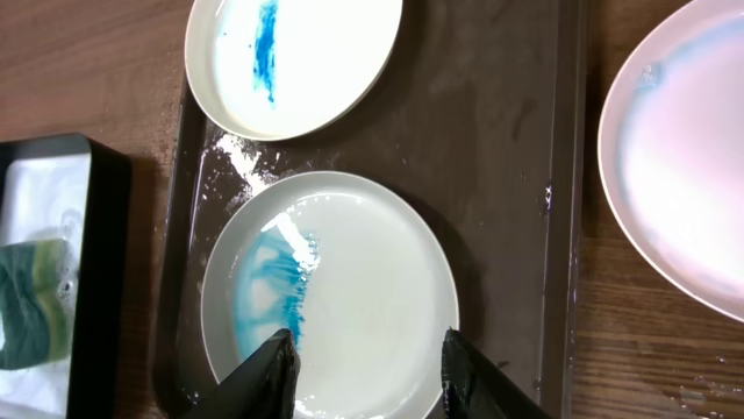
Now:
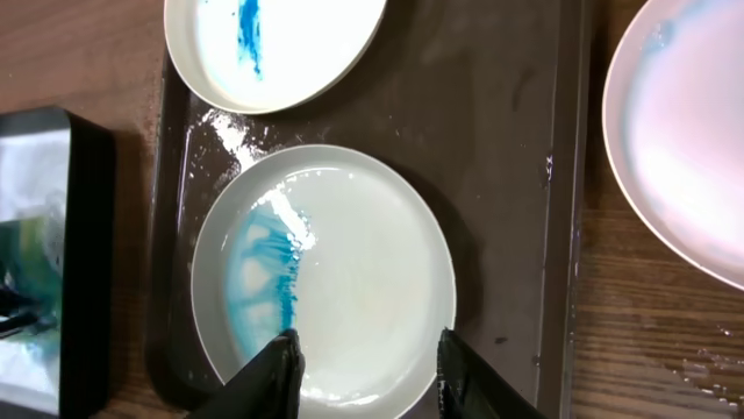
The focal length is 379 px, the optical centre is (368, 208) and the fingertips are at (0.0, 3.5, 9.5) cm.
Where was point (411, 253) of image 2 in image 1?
[415, 276]
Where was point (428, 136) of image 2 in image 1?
[433, 165]
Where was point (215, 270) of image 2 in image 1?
[224, 290]
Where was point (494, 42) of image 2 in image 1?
[497, 76]
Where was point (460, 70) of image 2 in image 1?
[465, 101]
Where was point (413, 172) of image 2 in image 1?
[418, 199]
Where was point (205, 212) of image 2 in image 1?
[216, 233]
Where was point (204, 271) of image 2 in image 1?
[213, 291]
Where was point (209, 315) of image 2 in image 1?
[217, 334]
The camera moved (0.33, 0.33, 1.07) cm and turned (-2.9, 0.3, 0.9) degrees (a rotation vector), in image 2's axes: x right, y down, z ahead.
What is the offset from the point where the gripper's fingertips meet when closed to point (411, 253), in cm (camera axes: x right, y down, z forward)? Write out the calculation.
Match in image 1: (415, 276)
Lens distortion: small
With the camera's turn undone = (415, 276) rotated by (2.9, -0.3, -0.9) degrees = (414, 256)
Parallax in x = 414 - 411 = 3 px, too small to triangulate
Depth ≈ 23.6 cm
Right of the camera = (x - centre x) × depth / focal length = (411 - 368) × 23.6 / 379 = 2.7 cm
Down from the camera = (y - centre y) × depth / focal length = (253 - 208) × 23.6 / 379 = 2.8 cm
Offset = (right, down, depth) - fingertips = (2.7, 2.8, 23.6) - (0.0, 3.5, 9.5) = (2.7, -0.7, 14.1) cm
Between the fingers? no
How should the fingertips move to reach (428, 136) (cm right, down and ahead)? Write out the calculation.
Match in image 1: (433, 165)
Lens distortion: small
With the camera's turn undone = (433, 165) rotated by (2.9, -0.3, -0.9) degrees = (431, 144)
Parallax in y = 144 - 136 = 8 px, too small to triangulate
Depth ≈ 24.0 cm
Right of the camera = (x - centre x) × depth / focal length = (428 - 368) × 24.0 / 379 = 3.8 cm
Down from the camera = (y - centre y) × depth / focal length = (136 - 208) × 24.0 / 379 = -4.6 cm
Offset = (right, down, depth) - fingertips = (3.8, -4.6, 24.0) - (0.0, 3.5, 9.5) = (3.8, -8.1, 14.5) cm
Between the fingers? no
